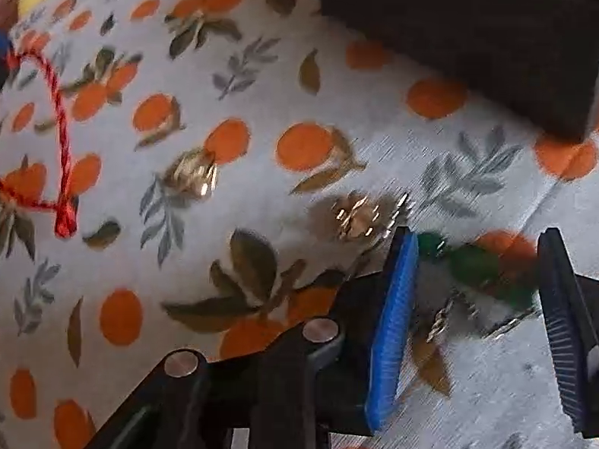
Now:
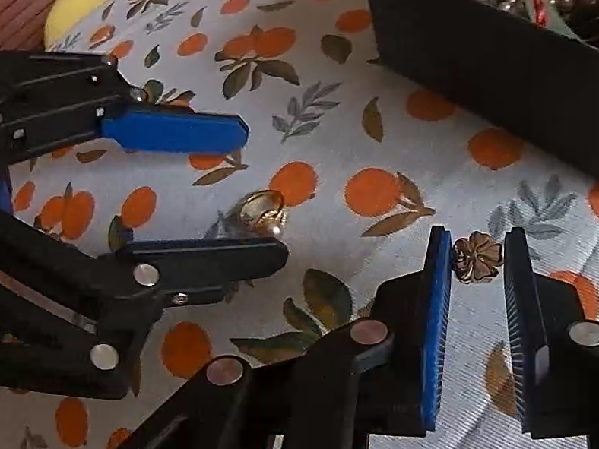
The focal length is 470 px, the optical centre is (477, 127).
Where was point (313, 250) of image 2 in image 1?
[241, 209]
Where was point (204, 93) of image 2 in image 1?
[152, 56]
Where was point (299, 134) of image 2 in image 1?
[237, 90]
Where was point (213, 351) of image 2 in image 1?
[147, 321]
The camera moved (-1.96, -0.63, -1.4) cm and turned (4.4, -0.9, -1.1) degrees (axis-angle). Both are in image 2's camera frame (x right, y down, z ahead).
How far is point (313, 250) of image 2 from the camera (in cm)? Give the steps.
Same point in image 1: (241, 209)
Lens distortion: too large to triangulate
Depth by eye ≈ 15.5 cm
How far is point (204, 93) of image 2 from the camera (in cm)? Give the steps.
Same point in image 1: (152, 56)
Lens distortion: too large to triangulate
Depth by eye ≈ 21.1 cm
